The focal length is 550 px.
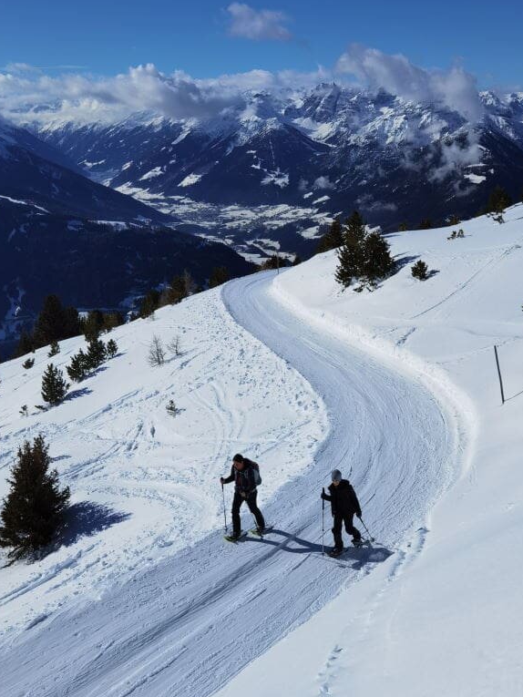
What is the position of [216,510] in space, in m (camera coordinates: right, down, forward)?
(-0.98, 3.52, 12.24)

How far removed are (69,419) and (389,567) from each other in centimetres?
1757

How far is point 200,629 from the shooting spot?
8.40 meters

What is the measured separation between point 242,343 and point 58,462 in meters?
11.3

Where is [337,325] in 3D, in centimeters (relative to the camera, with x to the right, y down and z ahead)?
(391, -119, 2813)

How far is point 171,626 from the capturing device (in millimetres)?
8530

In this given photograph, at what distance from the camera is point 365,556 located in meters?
9.72

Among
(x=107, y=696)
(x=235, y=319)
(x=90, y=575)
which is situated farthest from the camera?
(x=235, y=319)

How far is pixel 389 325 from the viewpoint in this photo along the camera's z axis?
25064mm

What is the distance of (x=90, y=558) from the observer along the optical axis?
36.2ft

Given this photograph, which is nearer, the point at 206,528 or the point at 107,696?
the point at 107,696

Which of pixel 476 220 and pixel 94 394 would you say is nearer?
pixel 94 394

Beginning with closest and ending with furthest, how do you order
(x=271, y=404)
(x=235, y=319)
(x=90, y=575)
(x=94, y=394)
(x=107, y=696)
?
(x=107, y=696)
(x=90, y=575)
(x=271, y=404)
(x=94, y=394)
(x=235, y=319)

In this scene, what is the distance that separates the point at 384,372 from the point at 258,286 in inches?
1104

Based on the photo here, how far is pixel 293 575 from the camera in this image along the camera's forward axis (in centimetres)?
945

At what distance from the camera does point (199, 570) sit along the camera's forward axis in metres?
9.88

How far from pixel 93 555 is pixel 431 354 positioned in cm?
1405

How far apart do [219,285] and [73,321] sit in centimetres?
2052

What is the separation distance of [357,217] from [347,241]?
399 centimetres

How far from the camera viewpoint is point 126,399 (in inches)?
919

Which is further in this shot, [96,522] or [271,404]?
[271,404]

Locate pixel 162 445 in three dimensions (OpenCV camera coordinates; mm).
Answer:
(-3086, 3028, 17450)

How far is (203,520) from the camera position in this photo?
11822 mm
